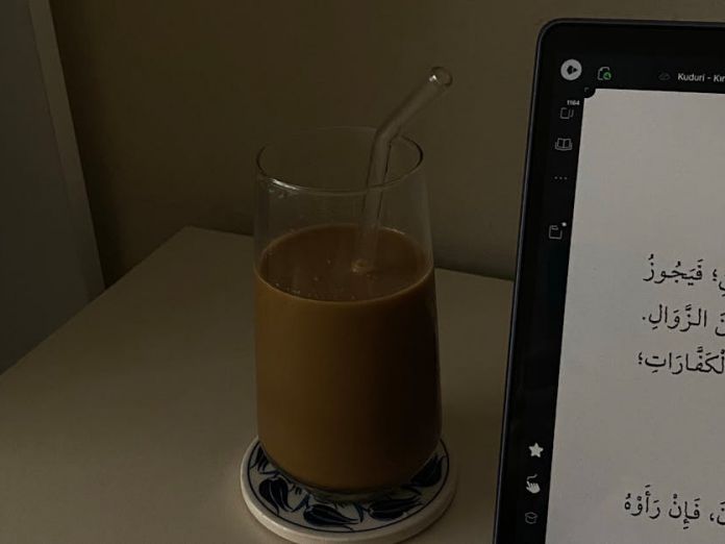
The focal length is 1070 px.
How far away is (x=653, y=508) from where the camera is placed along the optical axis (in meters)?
0.51

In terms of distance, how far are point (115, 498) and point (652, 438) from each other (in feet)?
1.06

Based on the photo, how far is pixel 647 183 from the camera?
0.51m

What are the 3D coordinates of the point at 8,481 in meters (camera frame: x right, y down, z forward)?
(-0.22, 0.13, 0.66)

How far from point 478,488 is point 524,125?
305 millimetres

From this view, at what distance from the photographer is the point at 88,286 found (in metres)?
1.03

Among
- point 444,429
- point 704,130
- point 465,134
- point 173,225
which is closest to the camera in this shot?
point 704,130

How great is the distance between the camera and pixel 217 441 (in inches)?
27.6

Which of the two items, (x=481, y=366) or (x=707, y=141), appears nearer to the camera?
(x=707, y=141)

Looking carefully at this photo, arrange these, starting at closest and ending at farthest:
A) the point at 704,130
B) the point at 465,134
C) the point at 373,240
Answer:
1. the point at 704,130
2. the point at 373,240
3. the point at 465,134

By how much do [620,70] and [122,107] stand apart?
577 mm

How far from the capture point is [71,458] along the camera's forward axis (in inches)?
26.9

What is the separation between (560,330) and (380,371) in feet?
0.36

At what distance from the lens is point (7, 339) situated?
1102 mm

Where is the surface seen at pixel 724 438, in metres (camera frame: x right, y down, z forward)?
(0.17, 0.08, 0.51)

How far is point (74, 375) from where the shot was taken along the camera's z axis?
77 centimetres

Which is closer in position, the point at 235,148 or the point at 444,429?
the point at 444,429

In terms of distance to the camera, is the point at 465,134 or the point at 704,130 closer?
the point at 704,130

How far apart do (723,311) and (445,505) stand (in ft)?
0.70

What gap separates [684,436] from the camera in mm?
509

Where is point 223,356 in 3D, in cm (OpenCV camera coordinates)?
(-10, 6, 79)

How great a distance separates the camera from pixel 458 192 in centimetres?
89

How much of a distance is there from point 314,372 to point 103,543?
16cm
